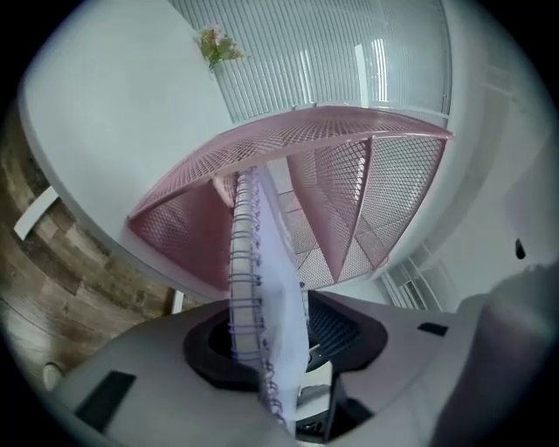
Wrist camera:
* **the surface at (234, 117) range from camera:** 43.0 cm.
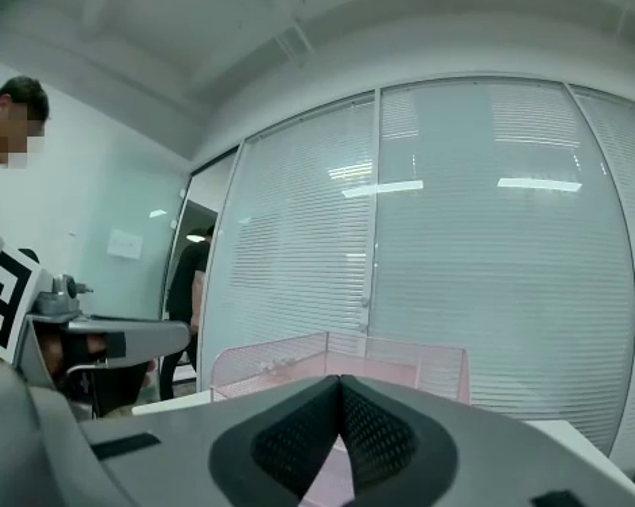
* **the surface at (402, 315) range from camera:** 65.6 cm.
